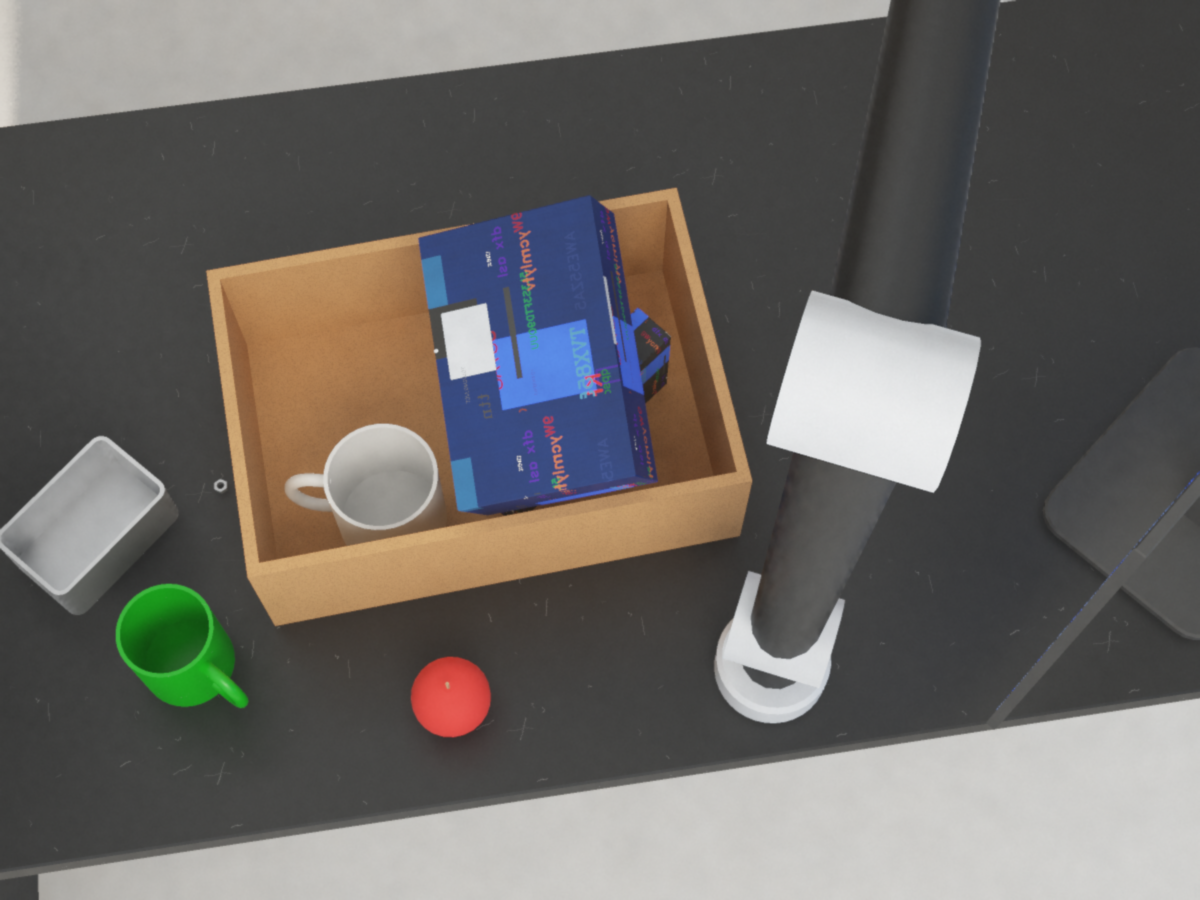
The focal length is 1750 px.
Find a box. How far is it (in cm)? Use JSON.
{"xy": [536, 358], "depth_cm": 127.5}
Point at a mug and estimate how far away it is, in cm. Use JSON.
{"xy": [377, 485], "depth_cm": 142.9}
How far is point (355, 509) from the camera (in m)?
1.421
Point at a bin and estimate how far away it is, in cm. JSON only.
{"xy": [88, 525], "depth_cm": 141.9}
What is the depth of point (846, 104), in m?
1.582
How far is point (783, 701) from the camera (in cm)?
133.1
